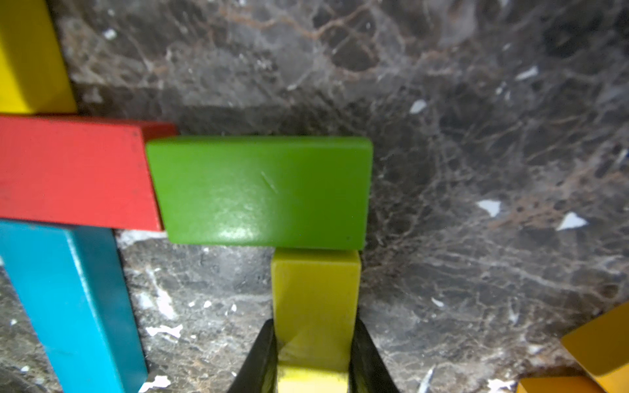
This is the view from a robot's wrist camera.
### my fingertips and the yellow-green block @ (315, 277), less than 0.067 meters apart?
Yes

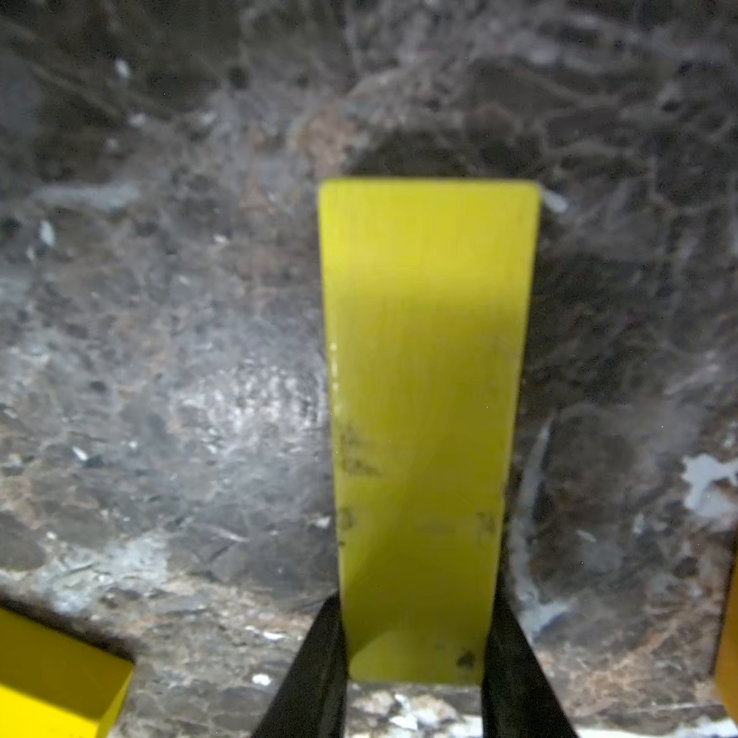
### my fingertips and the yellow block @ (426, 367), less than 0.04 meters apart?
No

